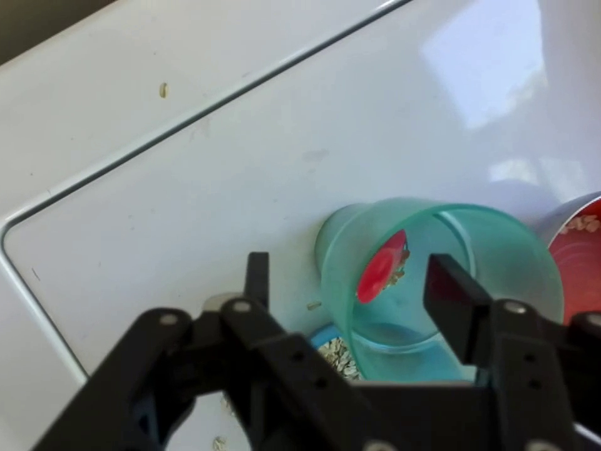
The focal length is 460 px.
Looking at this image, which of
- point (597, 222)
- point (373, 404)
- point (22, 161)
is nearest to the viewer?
point (373, 404)

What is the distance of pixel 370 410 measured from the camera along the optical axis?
0.078 meters

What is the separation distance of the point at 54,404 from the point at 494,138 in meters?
0.361

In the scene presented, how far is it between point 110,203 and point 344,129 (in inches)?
6.46

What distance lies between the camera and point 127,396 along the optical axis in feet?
0.282

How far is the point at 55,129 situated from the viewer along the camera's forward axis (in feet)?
0.935

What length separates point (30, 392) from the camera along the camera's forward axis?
0.307 meters

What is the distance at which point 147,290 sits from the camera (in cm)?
30.8

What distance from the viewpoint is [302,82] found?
30.5 centimetres

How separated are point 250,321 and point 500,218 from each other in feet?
0.399

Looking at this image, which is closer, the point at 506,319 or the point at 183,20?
the point at 506,319

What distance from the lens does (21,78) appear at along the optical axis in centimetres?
27.7

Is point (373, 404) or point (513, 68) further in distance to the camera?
point (513, 68)

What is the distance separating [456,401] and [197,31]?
0.890 feet

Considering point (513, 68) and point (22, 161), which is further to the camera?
point (513, 68)

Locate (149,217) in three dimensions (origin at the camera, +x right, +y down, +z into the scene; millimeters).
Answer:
(-101, -5, 302)

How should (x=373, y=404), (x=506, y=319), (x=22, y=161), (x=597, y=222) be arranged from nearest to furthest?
(x=373, y=404) < (x=506, y=319) < (x=22, y=161) < (x=597, y=222)

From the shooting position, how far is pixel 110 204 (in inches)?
11.68

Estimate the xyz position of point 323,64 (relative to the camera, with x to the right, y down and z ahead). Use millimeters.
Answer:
(15, -106, 306)

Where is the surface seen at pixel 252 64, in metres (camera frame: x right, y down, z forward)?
(-0.032, -0.105, 0.299)

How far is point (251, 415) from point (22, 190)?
256mm

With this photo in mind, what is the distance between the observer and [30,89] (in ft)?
0.916

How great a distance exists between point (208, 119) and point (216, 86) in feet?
0.071
